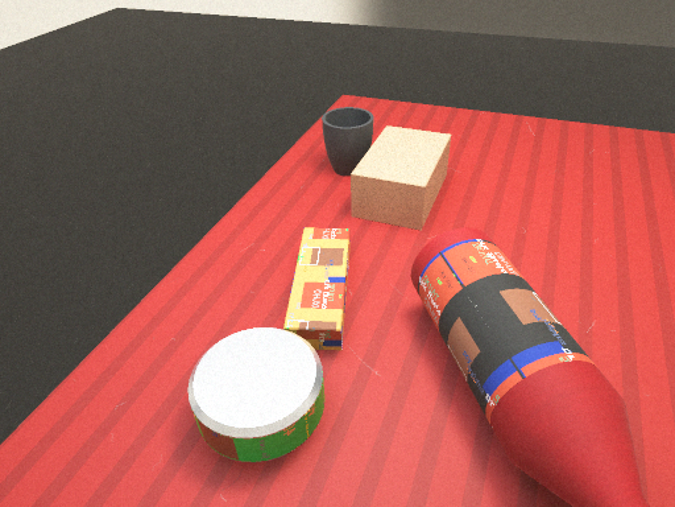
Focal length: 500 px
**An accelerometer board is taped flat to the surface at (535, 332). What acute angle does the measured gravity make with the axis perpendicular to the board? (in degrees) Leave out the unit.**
0

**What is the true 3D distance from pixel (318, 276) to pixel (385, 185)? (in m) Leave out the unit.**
0.12

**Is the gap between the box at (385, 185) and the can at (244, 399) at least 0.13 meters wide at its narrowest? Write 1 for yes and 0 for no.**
1

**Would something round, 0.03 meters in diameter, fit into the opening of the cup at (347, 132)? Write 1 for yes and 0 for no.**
1

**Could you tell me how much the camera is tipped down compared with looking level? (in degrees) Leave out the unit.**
39

